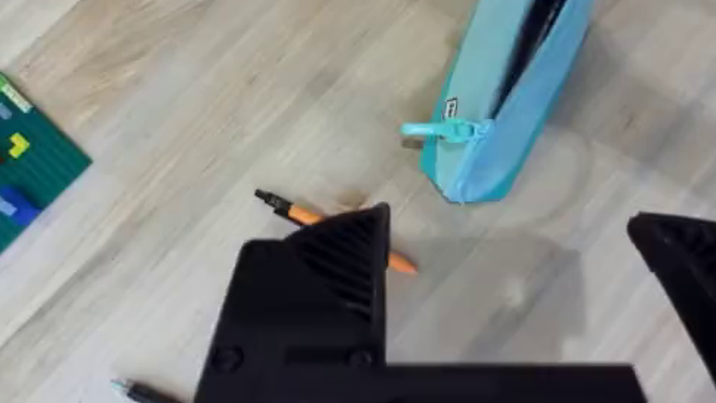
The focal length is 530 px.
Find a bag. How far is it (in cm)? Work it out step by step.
Position in the image: (530, 22)
Opposite edges: (466, 32), (561, 88)
Size in the image = √((561 - 466)² + (88 - 32)²) = 110 px
Actual size ≈ 8.4 cm
Distance from the camera = focal length · actual size / size in the image = 530 · 8.4 / 110 = 40.5 cm
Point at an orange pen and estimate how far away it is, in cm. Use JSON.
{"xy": [287, 209], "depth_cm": 43.3}
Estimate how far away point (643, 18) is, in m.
0.471
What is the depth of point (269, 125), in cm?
45.4
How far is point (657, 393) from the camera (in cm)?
41.2
